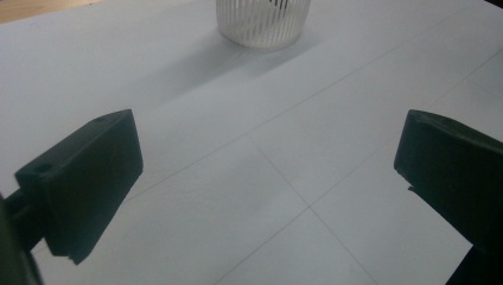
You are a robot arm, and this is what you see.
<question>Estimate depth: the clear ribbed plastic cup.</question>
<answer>around 30.1 cm</answer>
